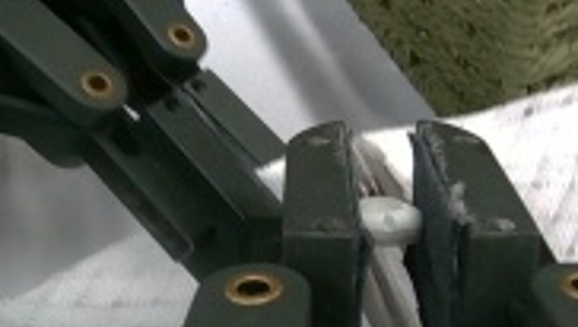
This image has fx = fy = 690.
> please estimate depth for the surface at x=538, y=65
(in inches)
6.3 in
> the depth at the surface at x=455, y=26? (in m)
0.183 m
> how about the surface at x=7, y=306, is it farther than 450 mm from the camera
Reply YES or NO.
NO
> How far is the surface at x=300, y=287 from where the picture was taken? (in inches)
2.7 in
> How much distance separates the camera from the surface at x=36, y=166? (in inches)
8.9 in
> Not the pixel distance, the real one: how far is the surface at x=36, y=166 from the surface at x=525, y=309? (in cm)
19.0 cm
